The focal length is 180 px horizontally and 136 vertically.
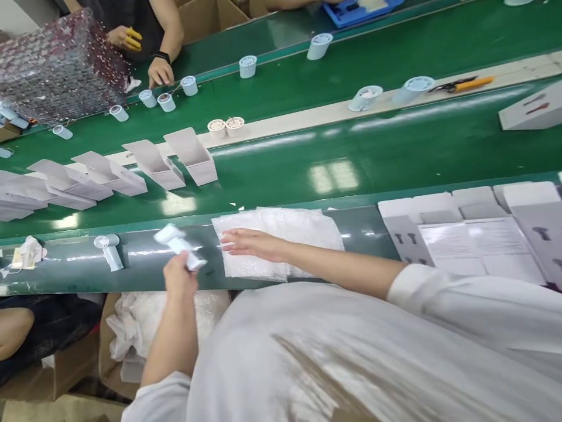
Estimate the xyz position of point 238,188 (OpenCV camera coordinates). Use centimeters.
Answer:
(-12.0, -9.3, 58.4)

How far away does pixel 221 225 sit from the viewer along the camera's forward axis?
501 mm

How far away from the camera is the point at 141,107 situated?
0.603 meters

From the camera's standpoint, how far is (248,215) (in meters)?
0.520

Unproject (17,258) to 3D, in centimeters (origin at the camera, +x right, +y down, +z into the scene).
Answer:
(-99.8, 26.6, 37.2)

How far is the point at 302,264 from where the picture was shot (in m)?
0.369

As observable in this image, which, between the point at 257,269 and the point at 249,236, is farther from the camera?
the point at 257,269

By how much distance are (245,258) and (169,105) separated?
2.467 feet

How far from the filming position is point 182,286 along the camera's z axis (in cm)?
32.2

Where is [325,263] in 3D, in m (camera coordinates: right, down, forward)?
(0.064, 0.109, 0.355)

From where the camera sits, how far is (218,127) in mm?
571

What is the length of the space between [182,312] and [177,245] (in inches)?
6.73

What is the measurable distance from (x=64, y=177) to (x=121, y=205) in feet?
1.003

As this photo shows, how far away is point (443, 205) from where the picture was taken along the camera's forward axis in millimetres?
678

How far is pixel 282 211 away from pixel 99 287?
2.342 feet

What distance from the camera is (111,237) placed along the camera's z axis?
45.5 centimetres

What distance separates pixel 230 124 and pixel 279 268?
56.9cm

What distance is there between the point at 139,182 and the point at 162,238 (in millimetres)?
298

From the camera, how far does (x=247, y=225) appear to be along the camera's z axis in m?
0.505
